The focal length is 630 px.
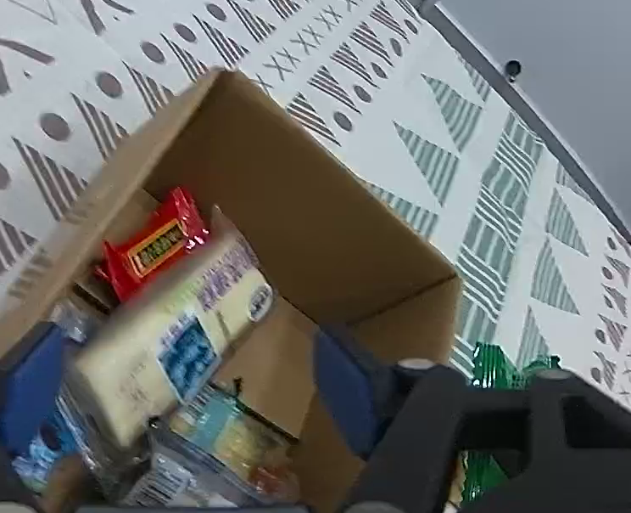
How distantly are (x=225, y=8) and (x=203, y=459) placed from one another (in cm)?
33.3

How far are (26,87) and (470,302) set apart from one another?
33.3 cm

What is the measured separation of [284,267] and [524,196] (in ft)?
1.073

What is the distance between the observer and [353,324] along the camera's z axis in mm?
341

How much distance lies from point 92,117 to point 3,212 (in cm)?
7.9

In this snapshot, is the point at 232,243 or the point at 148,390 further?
the point at 232,243

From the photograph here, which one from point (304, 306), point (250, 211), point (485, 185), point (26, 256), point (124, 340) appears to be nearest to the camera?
point (124, 340)

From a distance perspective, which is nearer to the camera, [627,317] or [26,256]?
[26,256]

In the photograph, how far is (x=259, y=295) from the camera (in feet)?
0.962

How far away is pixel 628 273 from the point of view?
2.094 ft

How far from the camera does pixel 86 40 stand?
334 millimetres

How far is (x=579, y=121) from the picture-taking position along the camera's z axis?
1.555m

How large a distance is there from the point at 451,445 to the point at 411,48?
523 millimetres

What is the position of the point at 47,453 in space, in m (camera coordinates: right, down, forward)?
(-0.093, 0.074, 0.205)

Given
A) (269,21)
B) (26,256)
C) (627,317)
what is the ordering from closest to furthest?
(26,256)
(269,21)
(627,317)

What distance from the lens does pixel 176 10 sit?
397 millimetres

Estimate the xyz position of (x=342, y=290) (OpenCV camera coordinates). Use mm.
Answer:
(14, 17, 324)

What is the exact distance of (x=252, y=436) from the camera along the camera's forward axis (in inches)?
10.86

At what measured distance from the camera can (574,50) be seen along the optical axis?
1.435 metres

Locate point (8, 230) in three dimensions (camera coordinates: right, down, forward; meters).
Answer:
(-0.138, -0.010, 0.261)

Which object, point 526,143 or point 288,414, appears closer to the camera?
point 288,414

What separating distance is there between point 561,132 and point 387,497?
1706 millimetres

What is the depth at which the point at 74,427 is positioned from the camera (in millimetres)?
208
